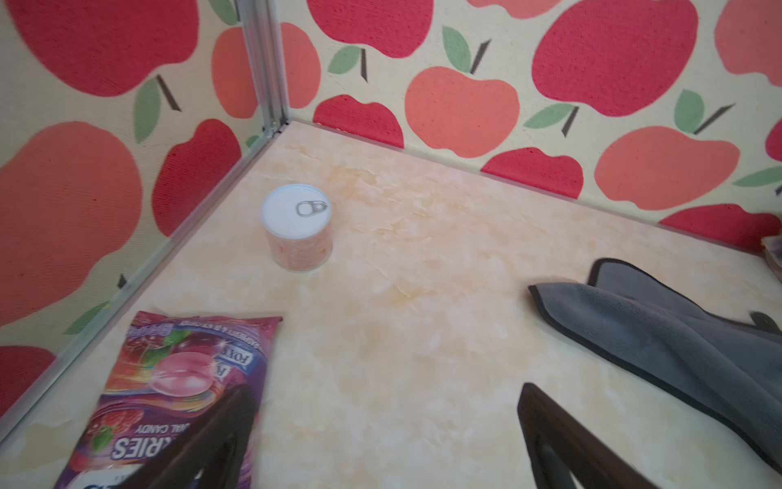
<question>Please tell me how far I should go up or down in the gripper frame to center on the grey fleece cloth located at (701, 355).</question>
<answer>150 mm down</answer>
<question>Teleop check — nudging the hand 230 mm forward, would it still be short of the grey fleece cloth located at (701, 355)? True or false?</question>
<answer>false</answer>
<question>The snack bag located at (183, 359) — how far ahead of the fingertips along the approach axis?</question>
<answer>99 mm</answer>
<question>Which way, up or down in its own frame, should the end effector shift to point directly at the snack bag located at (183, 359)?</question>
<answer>down</answer>
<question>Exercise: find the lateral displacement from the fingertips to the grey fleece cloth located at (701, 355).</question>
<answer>342 mm right</answer>
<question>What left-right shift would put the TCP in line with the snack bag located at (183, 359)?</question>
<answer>169 mm left</answer>
